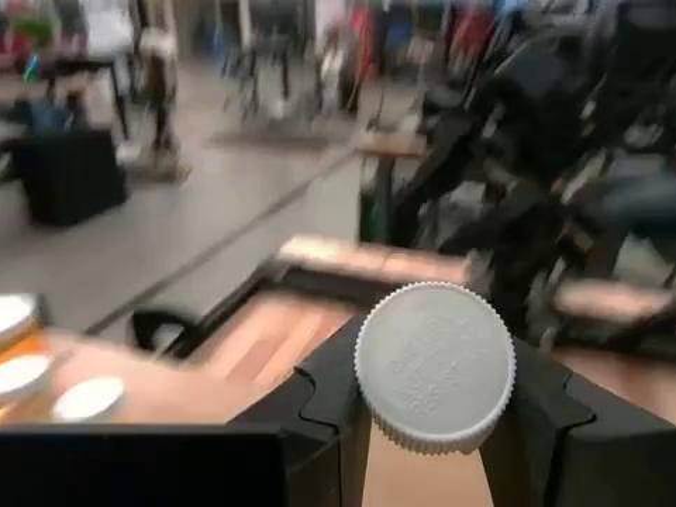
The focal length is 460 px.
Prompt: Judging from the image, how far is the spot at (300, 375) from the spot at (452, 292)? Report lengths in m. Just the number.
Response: 0.029

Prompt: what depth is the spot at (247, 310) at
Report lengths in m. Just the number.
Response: 0.664

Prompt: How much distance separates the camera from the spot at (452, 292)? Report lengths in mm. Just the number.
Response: 79

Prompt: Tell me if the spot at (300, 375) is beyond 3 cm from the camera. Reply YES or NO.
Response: YES

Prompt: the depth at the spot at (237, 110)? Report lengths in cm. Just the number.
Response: 558.0

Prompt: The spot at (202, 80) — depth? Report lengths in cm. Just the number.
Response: 553.7

